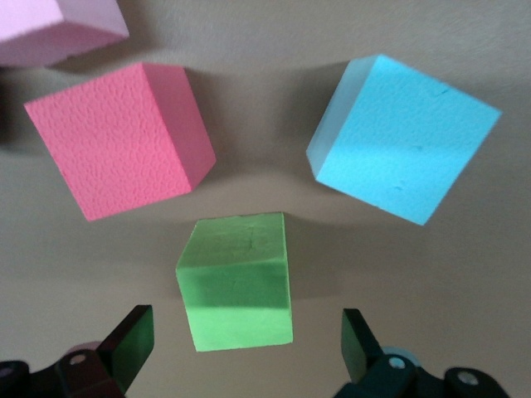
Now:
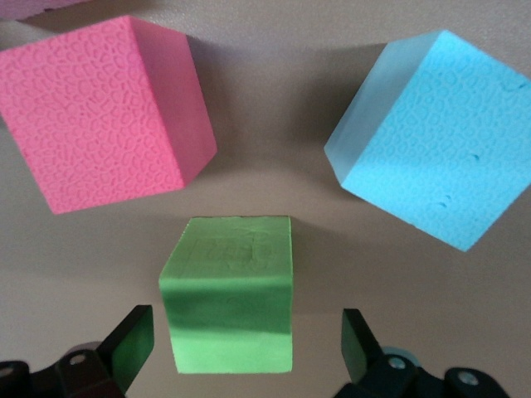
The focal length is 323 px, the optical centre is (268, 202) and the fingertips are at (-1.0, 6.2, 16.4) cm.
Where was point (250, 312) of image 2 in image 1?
[253, 292]
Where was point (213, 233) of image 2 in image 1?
[218, 230]
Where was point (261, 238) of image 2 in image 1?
[259, 231]
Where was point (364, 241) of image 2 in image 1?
[349, 228]
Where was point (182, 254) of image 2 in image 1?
[194, 249]
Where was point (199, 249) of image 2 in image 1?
[207, 244]
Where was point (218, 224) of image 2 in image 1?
[221, 223]
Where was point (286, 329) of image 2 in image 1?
[285, 304]
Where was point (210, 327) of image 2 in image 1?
[220, 307]
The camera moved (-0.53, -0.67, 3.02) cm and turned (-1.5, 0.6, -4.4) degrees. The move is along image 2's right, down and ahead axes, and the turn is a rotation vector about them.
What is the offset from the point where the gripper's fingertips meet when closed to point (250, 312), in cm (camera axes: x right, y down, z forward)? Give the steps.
Same point in image 1: (253, 292)
Lens distortion: small
Corrected for the turn = (253, 292) rotated by (1.5, -0.6, 4.4) degrees = (243, 281)
Disparity in y = 281 - 312 = -31 px
Pixels from centre = 281 - 202 = 79 px
Depth = (focal length · move down - pixels from centre · move ahead) / disparity = (323 · (-0.67) - 79 · 3.02) / (-31) = (-216.41 - 238.58) / (-31) = -454.99 / (-31) = 14.7 cm
Right of the camera = (x - centre x) · depth / focal length = (250 - 268) · 14.7 / 323 = -0.8 cm
Down from the camera = (y - centre y) · depth / focal length = (312 - 202) · 14.7 / 323 = 5.0 cm
Offset = (right, down, depth) - fingertips = (-0.8, 5.0, 14.7) - (-1.0, 6.2, 16.4) = (0.2, -1.2, -1.7) cm
Would the fingertips close on that exact spot? maybe
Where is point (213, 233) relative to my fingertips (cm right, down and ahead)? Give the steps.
Same point in image 1: (218, 230)
Lens distortion: small
Corrected for the turn = (218, 230) rotated by (1.5, -0.6, 4.4) degrees = (213, 218)
Disparity in y = 218 - 233 = -15 px
Pixels from centre = 218 - 202 = 16 px
Depth = (focal length · move down - pixels from centre · move ahead) / disparity = (323 · (-0.67) - 16 · 3.02) / (-15) = (-216.41 - 48.32) / (-15) = -264.73 / (-15) = 17.6 cm
Right of the camera = (x - centre x) · depth / focal length = (213 - 268) · 17.6 / 323 = -3.0 cm
Down from the camera = (y - centre y) · depth / focal length = (233 - 202) · 17.6 / 323 = 1.7 cm
Offset = (right, down, depth) - fingertips = (-3.0, 1.7, 17.6) - (-1.0, 6.2, 16.4) = (-2.0, -4.5, 1.2) cm
Would the fingertips close on that exact spot? no
